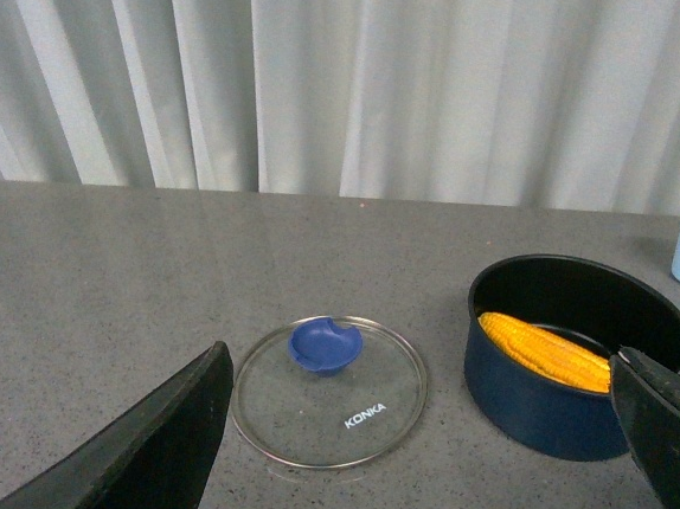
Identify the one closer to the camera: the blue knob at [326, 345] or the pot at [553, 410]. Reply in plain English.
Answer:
Weighing the blue knob at [326, 345] against the pot at [553, 410] for camera distance, the nearer is the pot.
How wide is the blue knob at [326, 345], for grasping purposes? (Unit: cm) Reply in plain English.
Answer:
In reality, the blue knob at [326, 345] is 5.8 cm wide.
